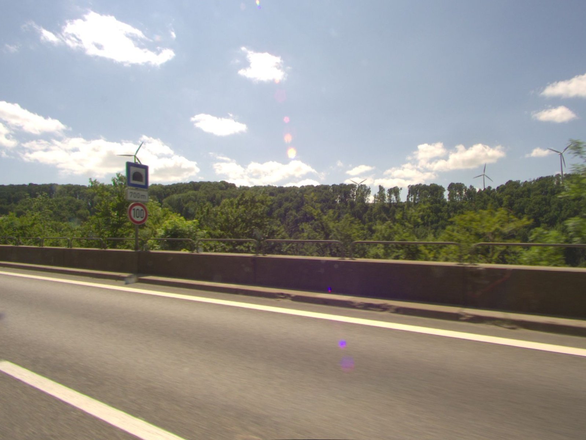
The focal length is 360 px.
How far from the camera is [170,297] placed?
837 cm

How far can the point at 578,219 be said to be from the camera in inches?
483

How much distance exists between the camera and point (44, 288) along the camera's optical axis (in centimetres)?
988

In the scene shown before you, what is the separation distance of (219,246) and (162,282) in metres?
6.28

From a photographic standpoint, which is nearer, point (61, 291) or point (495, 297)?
point (495, 297)

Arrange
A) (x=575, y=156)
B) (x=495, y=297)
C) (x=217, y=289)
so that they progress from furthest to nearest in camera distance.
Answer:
(x=575, y=156)
(x=217, y=289)
(x=495, y=297)

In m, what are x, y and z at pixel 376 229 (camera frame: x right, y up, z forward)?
(3.81, -0.41, 16.14)

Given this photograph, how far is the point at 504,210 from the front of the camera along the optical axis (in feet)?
35.1

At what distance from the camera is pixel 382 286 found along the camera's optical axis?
7221 mm

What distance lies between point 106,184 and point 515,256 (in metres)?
25.4

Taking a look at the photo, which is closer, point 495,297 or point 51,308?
point 495,297

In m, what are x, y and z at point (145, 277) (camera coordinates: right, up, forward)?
(-4.35, -1.64, 10.88)

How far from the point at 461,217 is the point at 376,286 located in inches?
230

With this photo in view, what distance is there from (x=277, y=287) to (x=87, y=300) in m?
4.23

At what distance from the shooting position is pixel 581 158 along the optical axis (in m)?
11.5

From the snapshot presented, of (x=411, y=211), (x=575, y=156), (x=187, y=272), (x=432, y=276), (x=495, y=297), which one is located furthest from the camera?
(x=411, y=211)

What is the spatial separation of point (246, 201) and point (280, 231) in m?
2.48

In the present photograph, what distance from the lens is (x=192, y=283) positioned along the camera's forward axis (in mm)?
9608

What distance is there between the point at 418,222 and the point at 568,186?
18.1 feet

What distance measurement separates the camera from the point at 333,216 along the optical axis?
1833cm

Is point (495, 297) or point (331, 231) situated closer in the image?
point (495, 297)

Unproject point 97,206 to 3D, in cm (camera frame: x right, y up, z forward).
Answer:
(-1391, 88, 2645)

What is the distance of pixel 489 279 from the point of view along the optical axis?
6.10 m
